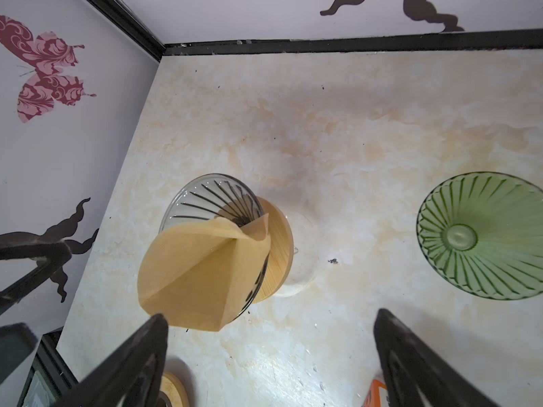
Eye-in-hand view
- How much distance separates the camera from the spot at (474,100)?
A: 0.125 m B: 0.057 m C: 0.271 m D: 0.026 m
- C
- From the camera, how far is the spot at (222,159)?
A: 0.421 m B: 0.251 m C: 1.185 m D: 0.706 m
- A
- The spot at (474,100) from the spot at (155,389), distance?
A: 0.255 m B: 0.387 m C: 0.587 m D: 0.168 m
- B
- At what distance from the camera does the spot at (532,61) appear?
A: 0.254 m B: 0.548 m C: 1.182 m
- A
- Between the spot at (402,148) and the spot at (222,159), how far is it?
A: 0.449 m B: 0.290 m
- B
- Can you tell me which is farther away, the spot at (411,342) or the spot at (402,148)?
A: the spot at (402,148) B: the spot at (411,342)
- A
